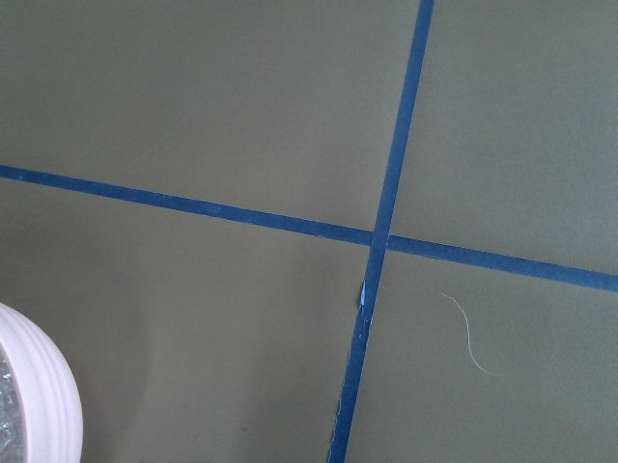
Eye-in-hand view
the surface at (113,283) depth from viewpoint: 33 cm
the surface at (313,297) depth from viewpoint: 30 cm
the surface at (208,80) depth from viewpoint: 34 cm
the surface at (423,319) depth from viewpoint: 29 cm
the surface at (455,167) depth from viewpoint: 30 cm
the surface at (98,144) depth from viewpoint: 35 cm
